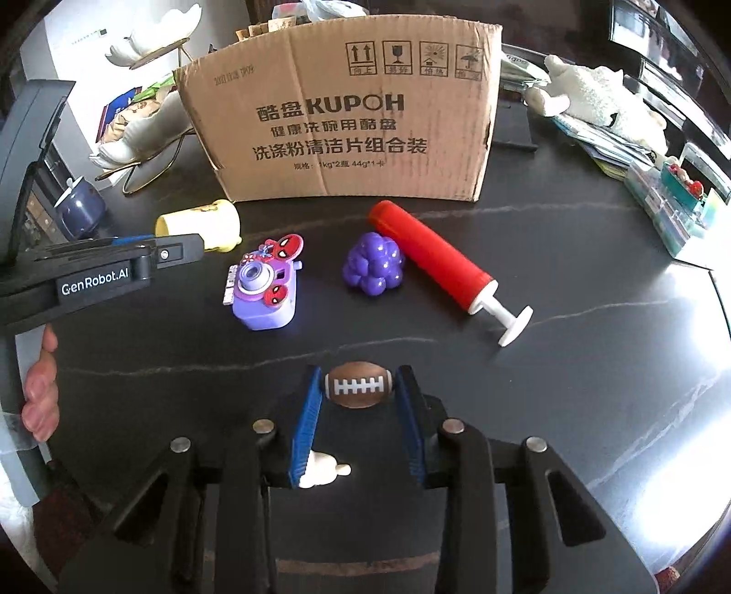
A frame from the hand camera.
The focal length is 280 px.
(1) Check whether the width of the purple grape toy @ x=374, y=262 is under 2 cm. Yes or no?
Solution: No
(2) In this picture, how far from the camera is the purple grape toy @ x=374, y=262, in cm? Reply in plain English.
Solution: The purple grape toy @ x=374, y=262 is at a depth of 16.2 cm.
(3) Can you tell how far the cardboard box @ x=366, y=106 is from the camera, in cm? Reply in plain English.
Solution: The estimated depth of the cardboard box @ x=366, y=106 from the camera is 15.4 cm.
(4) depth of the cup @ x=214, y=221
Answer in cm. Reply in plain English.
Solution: The z-distance from the camera to the cup @ x=214, y=221 is 17.9 cm.
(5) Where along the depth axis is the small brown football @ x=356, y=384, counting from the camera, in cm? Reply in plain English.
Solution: The distance from the camera to the small brown football @ x=356, y=384 is 11.7 cm.
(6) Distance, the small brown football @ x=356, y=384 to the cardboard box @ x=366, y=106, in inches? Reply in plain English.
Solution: Measured in 3D, the distance from the small brown football @ x=356, y=384 to the cardboard box @ x=366, y=106 is 6.6 in.
